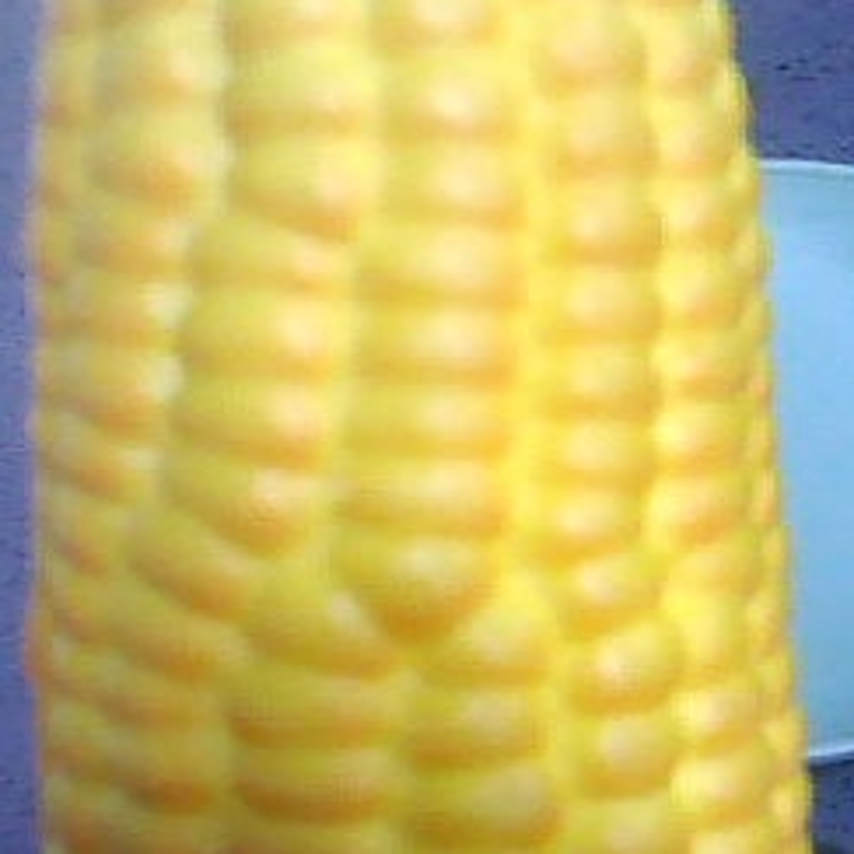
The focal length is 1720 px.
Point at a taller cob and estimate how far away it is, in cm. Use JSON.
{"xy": [421, 733], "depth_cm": 8.6}
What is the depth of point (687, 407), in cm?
9.0
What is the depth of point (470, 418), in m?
0.085
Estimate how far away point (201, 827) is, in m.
0.090
